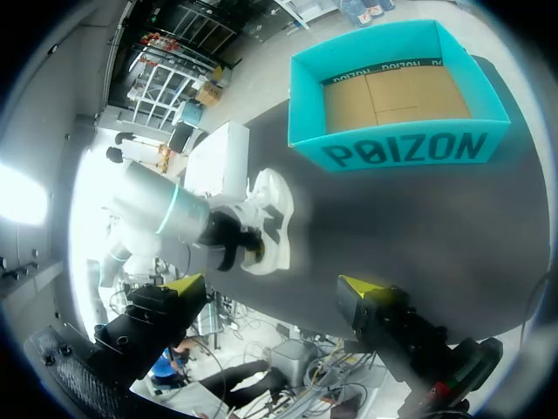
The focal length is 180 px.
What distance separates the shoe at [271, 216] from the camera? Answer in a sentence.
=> The shoe at [271, 216] appears at a camera distance of 46.1 cm.
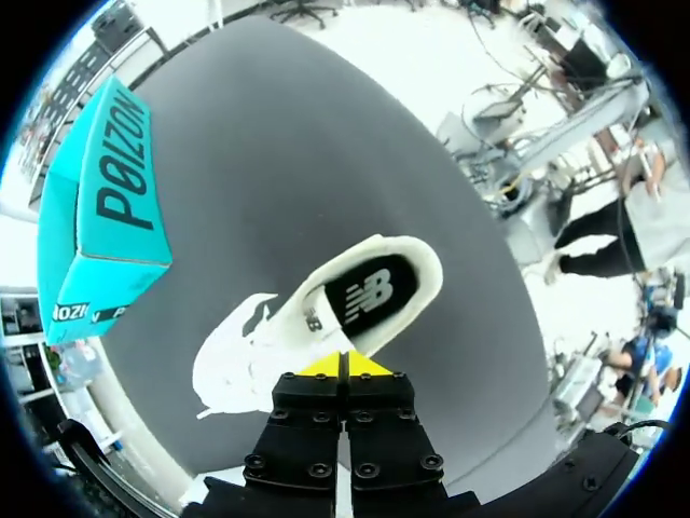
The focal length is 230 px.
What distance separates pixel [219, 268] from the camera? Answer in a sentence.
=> Pixel [219, 268] appears at a camera distance of 24.9 cm.
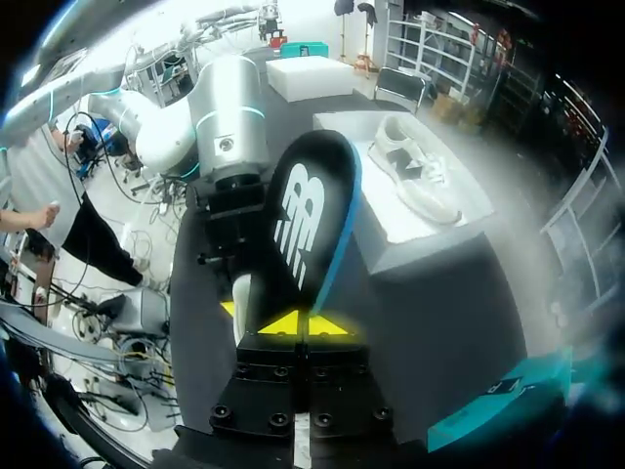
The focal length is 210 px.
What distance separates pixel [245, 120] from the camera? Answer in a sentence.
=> Pixel [245, 120] appears at a camera distance of 21.2 cm.
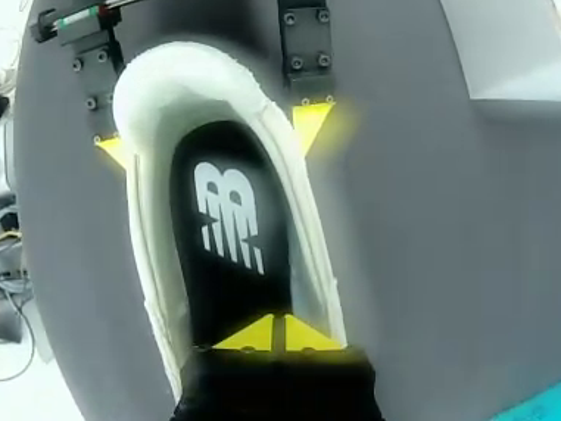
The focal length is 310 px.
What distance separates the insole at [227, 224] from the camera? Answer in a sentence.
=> The insole at [227, 224] appears at a camera distance of 15.7 cm.
